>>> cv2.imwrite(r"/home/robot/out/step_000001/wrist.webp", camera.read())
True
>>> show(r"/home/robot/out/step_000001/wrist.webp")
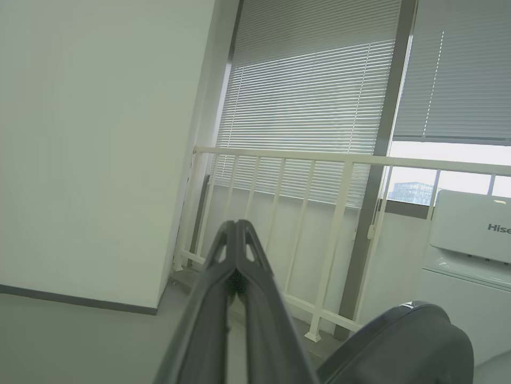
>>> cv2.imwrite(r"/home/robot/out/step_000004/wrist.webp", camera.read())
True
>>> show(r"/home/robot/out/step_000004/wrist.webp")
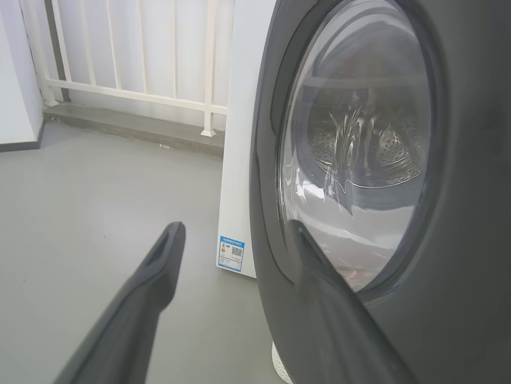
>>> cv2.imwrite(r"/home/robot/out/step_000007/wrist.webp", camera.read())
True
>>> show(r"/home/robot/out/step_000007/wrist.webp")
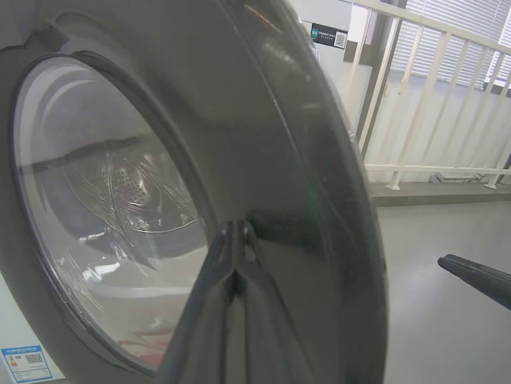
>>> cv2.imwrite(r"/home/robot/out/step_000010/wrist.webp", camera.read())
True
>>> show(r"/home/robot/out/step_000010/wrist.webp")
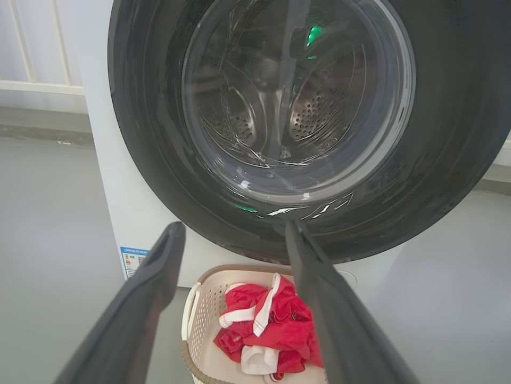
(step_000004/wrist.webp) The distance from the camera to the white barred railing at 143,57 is one hundred eighteen centimetres.
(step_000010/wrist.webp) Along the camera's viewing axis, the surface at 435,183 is thirty-five centimetres out.
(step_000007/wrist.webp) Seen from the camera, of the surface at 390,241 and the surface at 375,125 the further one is the surface at 375,125.
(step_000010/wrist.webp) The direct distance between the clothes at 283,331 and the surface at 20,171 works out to one hundred eight centimetres.
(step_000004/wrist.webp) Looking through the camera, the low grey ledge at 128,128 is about one hundred thirty-three centimetres away.
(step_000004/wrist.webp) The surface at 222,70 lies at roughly one hundred thirteen centimetres from the camera.
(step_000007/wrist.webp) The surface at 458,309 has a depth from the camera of eighty-eight centimetres.
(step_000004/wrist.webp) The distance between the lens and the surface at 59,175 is one hundred one centimetres.
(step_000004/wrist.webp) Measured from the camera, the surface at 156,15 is one hundred eight centimetres away.
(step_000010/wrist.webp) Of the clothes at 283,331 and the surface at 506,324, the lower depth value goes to the clothes at 283,331.
